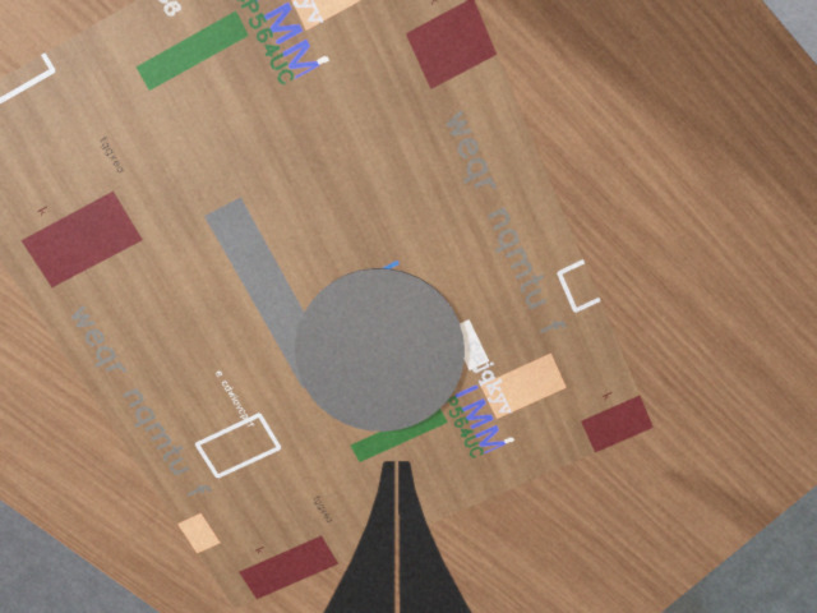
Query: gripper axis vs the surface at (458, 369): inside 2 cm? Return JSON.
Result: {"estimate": false}
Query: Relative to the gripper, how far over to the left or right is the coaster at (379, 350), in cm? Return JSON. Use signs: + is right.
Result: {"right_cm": -1.0}
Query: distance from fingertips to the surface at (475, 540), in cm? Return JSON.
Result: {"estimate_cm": 21.9}
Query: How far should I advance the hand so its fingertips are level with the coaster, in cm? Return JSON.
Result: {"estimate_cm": 15.3}
